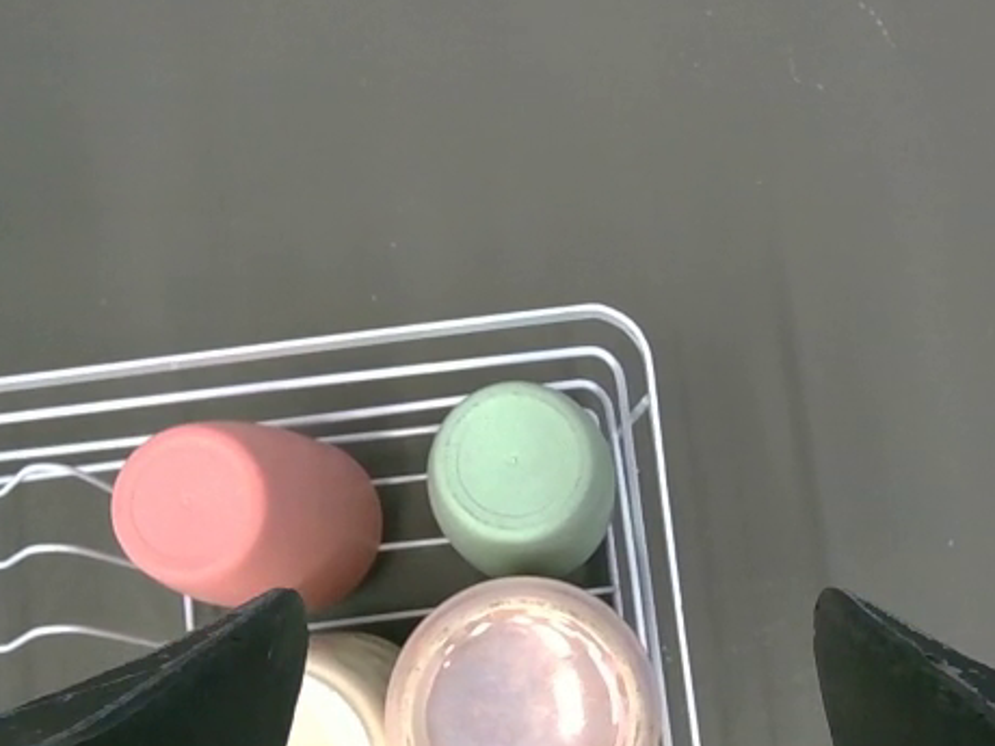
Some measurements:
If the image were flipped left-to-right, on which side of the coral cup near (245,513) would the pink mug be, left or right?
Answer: left
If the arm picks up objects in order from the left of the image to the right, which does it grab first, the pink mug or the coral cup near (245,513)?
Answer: the coral cup
